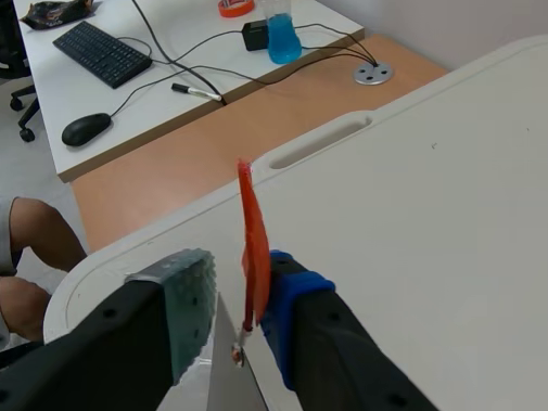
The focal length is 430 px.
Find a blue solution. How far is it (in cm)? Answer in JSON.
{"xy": [284, 48], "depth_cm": 85.3}
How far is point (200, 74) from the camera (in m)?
0.902
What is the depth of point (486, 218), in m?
0.298
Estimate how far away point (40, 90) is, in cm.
102.1
